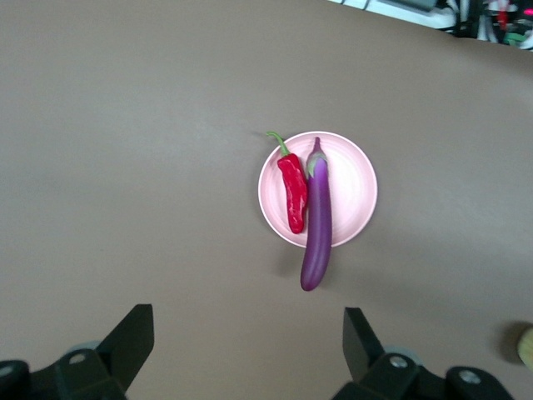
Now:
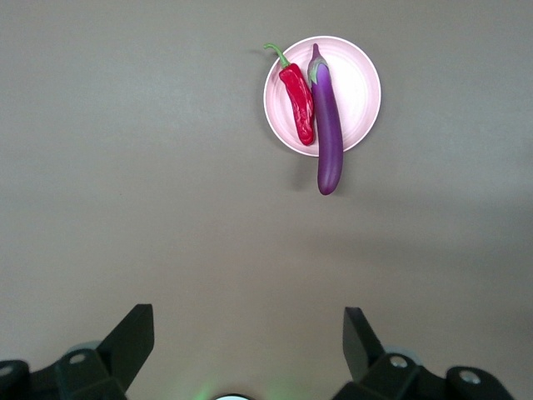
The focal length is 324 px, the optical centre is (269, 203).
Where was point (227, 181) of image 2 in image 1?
[211, 255]
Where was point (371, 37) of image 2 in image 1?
[373, 138]
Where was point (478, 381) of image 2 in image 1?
on the gripper
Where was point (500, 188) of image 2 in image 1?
[490, 306]
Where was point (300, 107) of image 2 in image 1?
[293, 197]
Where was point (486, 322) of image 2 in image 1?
out of view
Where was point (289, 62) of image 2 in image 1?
[289, 151]
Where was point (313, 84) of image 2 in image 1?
[310, 177]
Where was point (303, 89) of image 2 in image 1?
[299, 180]
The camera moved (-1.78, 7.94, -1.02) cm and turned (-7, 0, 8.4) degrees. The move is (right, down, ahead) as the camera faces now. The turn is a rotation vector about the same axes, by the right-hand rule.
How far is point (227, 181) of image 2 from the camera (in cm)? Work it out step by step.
Match in image 1: (211, 255)
Lens distortion: small
Corrected for the turn = (211, 255) rotated by (7, 0, -8.4) degrees = (217, 223)
Disparity in y = 223 − 181 = 42 px
Pixels from centre = 223 − 203 = 20 px
Depth = (focal length × move down − pixels from centre × move ahead) / disparity = (324 × 7.94 − 20 × (-1.02)) / 42 = (2572.56 − (-20.4)) / 42 = 2592.96 / 42 = 61.7 cm
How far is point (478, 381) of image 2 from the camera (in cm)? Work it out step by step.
Match in image 1: it moves with the camera, so can't triangulate
Depth by eye ≈ 9.3 cm
